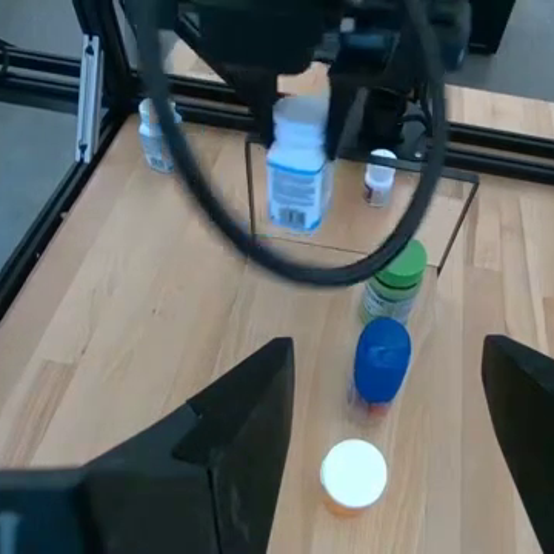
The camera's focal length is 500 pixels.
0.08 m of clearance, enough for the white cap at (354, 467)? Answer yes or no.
Yes

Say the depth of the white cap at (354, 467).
34.6 cm

